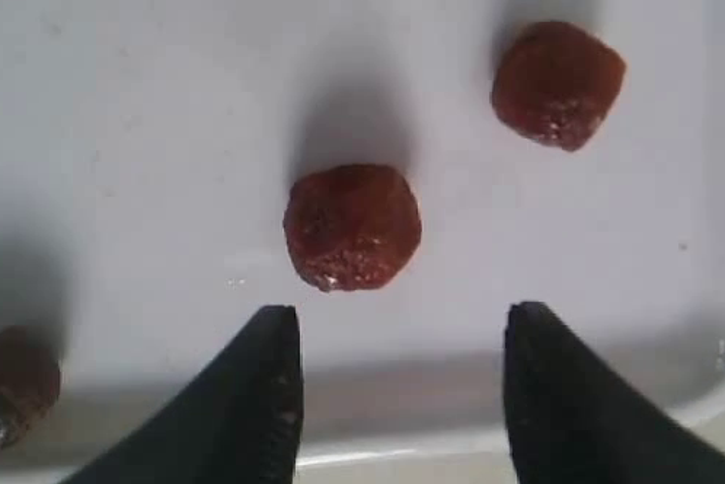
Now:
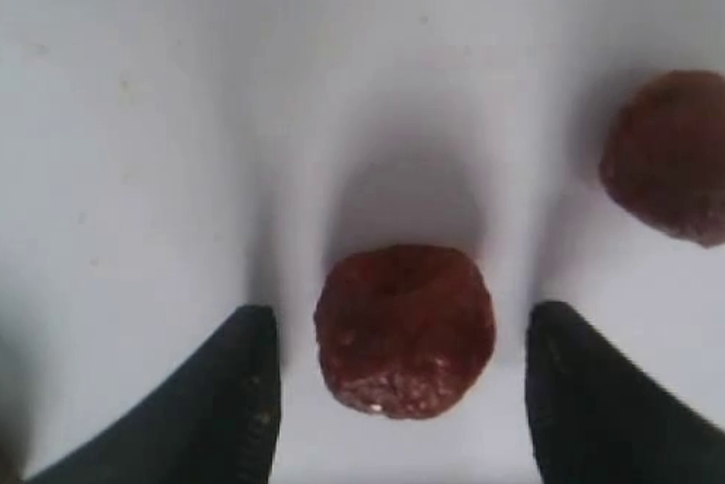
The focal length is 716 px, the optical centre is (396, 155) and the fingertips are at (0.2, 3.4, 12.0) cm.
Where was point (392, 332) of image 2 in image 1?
[341, 221]
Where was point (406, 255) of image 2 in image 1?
[352, 172]
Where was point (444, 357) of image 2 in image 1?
[381, 238]
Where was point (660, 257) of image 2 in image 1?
[534, 163]
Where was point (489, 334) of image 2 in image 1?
[417, 227]
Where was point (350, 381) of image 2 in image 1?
[311, 258]
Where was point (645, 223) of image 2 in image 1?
[522, 135]
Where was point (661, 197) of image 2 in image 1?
[531, 113]
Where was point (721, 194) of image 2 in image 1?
[571, 108]
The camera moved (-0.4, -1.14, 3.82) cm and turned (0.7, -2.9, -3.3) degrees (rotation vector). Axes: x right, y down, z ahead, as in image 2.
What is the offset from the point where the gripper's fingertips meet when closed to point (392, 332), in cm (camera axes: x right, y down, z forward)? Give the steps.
Match in image 1: (341, 221)
Lens distortion: small
Corrected for the turn = (341, 221) rotated by (-0.7, 2.9, 3.3) degrees = (373, 227)
Disparity in y = 227 - 332 = -105 px
Pixels from centre = 227 - 155 = 72 px
Depth = (focal length × move down - pixels from centre × move ahead) / disparity = (716 × (-1.14) - 72 × 3.82) / (-105) = (-816.24 - 275.04) / (-105) = -1091.28 / (-105) = 10.4 cm
Right of the camera = (x - centre x) × depth / focal length = (392 - 396) × 10.4 / 716 = -0.1 cm
Down from the camera = (y - centre y) × depth / focal length = (332 - 155) × 10.4 / 716 = 2.6 cm
Offset = (right, down, depth) - fingertips = (-0.1, 2.6, 10.4) - (0.2, 3.4, 12.0) = (-0.3, -0.8, -1.6) cm
Would the fingertips close on that exact spot? maybe
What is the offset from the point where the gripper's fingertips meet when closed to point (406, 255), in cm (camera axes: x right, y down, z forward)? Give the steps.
Match in image 1: (352, 172)
Lens distortion: small
Corrected for the turn = (352, 172) rotated by (-0.7, 2.9, 3.3) degrees = (387, 179)
Disparity in y = 179 - 255 = -76 px
Pixels from centre = 179 - 155 = 24 px
Depth = (focal length × move down - pixels from centre × move ahead) / disparity = (716 × (-1.14) - 24 × 3.82) / (-76) = (-816.24 - 91.68) / (-76) = -907.92 / (-76) = 11.9 cm
Right of the camera = (x - centre x) × depth / focal length = (406 - 396) × 11.9 / 716 = 0.2 cm
Down from the camera = (y - centre y) × depth / focal length = (255 - 155) × 11.9 / 716 = 1.7 cm
Offset = (right, down, depth) - fingertips = (0.2, 1.7, 11.9) - (0.2, 3.4, 12.0) = (0.0, -1.7, -0.1) cm
Would the fingertips close on that exact spot? maybe
